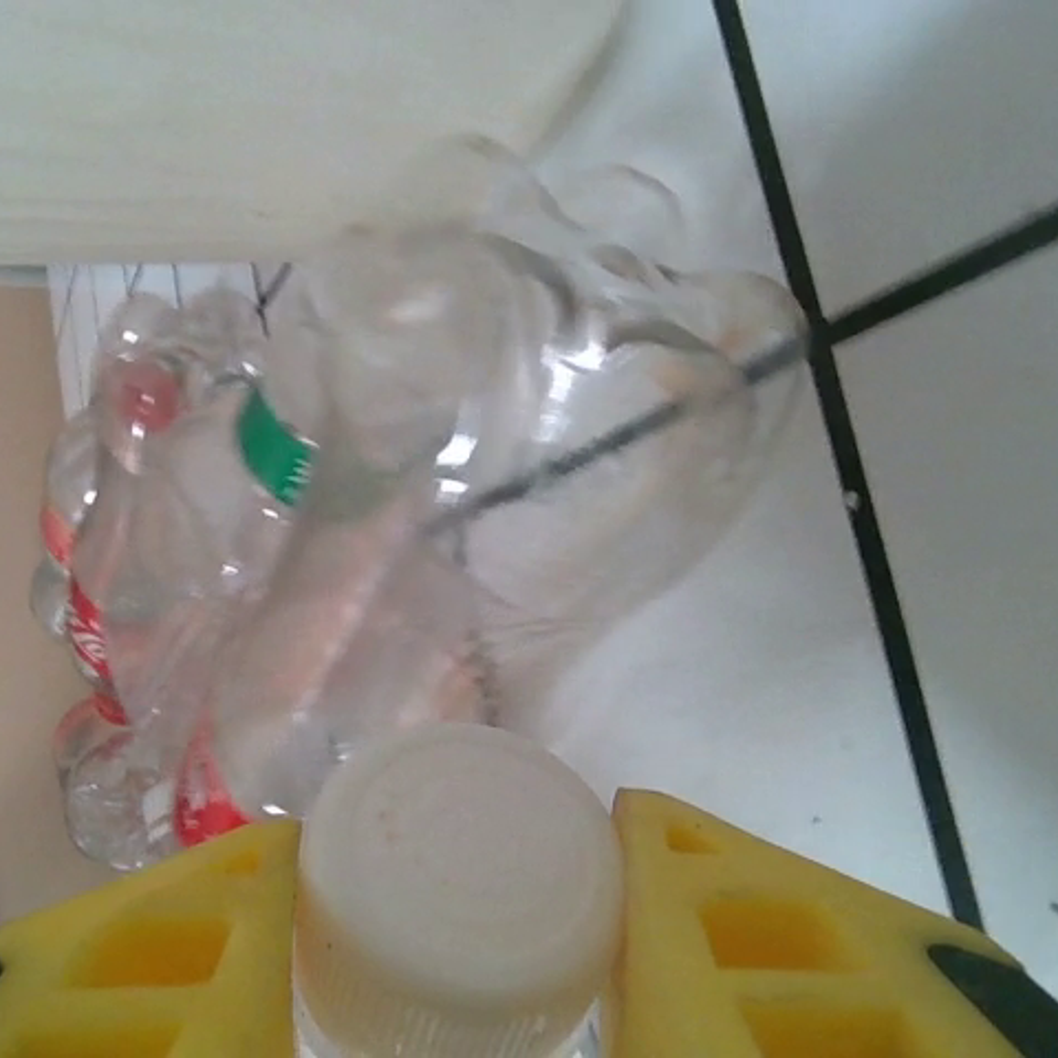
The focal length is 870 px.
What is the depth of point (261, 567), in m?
0.193
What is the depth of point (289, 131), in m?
0.138
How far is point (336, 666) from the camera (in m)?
0.176
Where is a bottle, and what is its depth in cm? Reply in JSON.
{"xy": [457, 926], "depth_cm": 7.2}
